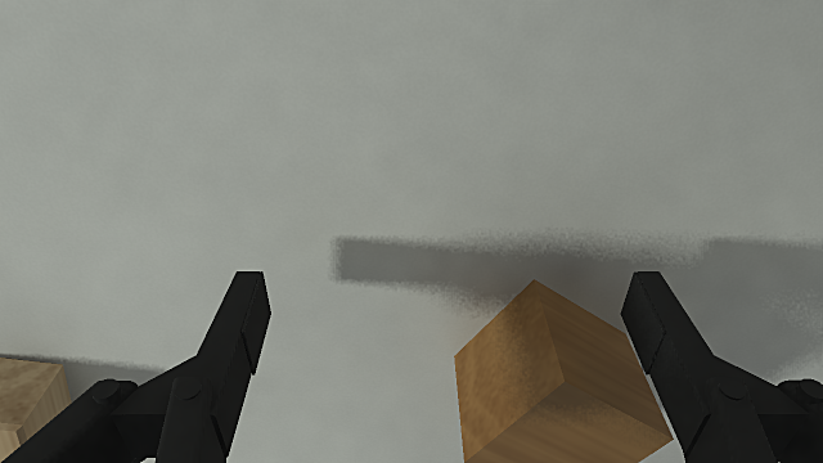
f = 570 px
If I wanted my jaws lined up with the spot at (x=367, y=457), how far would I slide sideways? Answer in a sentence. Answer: To be in line with the spot at (x=367, y=457), the fingertips should slide 2.4 centimeters left.
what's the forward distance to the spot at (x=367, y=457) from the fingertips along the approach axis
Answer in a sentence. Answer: Looking down the gripper's axis, the fingertips are behind the spot at (x=367, y=457) by 1.0 centimeters.
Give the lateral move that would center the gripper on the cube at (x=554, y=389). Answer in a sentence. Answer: The side offset from the fingertips to the cube at (x=554, y=389) works out to 2.3 centimeters right.
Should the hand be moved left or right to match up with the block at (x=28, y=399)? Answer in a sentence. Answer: For alignment with the block at (x=28, y=399), the direction of travel is left.
